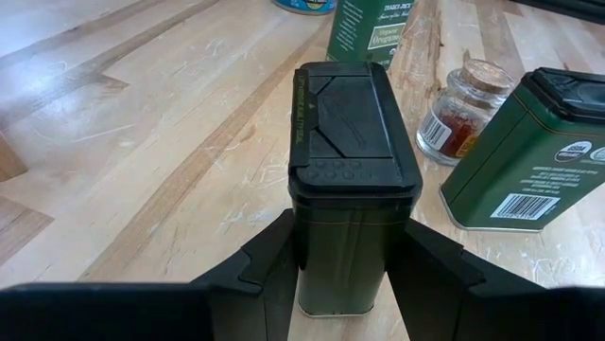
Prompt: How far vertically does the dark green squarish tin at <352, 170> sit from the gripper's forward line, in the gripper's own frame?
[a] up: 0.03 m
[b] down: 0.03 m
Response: a

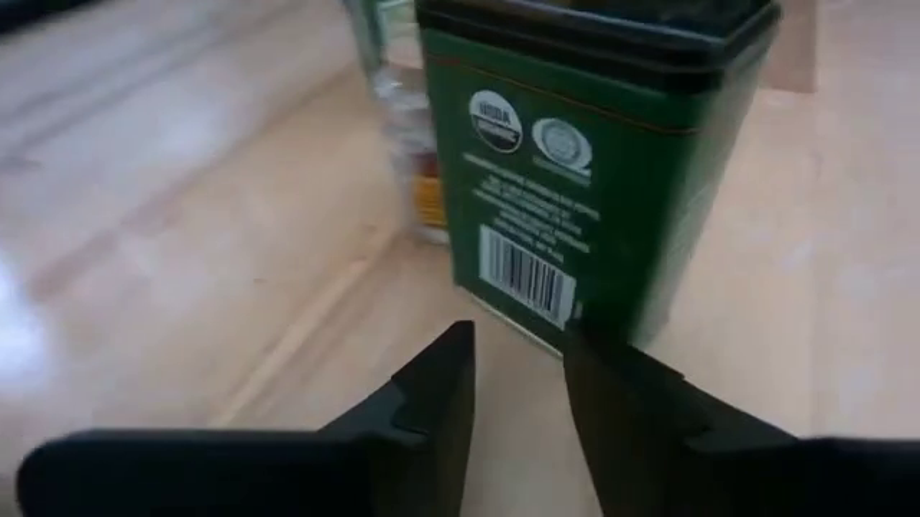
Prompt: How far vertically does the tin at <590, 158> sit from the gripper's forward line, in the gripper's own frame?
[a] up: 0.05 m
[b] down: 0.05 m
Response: a

